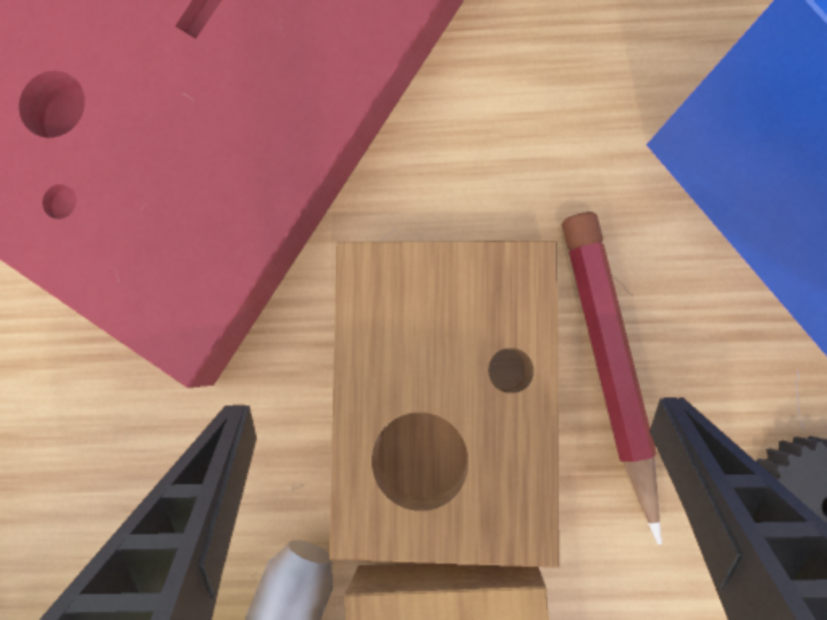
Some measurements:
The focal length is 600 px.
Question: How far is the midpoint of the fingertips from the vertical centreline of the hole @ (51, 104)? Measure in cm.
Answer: 14 centimeters

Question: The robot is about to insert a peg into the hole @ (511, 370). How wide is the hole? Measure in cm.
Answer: 1 centimeter

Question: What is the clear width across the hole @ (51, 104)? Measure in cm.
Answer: 2 centimeters

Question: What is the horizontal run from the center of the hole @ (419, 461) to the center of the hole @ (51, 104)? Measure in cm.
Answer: 14 centimeters

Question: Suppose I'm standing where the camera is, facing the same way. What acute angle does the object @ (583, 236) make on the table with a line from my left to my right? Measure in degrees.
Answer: 78 degrees

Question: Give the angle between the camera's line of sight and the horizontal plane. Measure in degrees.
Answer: 84 degrees

